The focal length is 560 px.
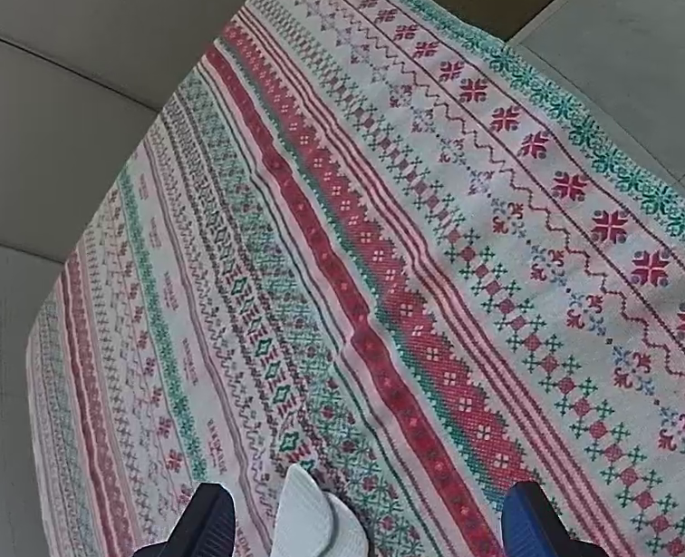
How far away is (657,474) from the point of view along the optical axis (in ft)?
0.57

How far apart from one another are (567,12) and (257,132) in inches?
19.31

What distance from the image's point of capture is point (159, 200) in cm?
48.9

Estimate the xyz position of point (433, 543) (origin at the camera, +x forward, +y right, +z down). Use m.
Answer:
(0.228, 0.040, 0.118)

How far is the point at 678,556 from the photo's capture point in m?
0.16

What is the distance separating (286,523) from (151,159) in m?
0.39

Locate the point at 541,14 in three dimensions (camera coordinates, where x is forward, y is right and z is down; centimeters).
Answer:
(66.5, 26.1, -36.6)

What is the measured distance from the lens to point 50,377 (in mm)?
573

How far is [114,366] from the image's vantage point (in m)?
0.47

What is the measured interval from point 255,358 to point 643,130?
47.8 centimetres

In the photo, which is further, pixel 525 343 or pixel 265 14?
pixel 265 14

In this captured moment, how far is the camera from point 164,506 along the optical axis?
0.37 meters

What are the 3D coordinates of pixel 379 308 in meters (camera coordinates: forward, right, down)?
(0.281, 0.018, 0.015)

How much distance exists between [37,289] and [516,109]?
1.03 m

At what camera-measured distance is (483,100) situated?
0.924ft

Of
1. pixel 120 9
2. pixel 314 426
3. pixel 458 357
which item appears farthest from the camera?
pixel 120 9

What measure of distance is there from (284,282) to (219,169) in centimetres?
13.8

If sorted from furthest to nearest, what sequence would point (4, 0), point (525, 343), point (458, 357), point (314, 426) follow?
point (4, 0) → point (314, 426) → point (458, 357) → point (525, 343)

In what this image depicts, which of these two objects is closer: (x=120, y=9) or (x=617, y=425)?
(x=617, y=425)

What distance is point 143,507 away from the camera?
0.39m

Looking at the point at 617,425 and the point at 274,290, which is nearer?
the point at 617,425

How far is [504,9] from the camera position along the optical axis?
0.71 m

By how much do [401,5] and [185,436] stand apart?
1.112 feet
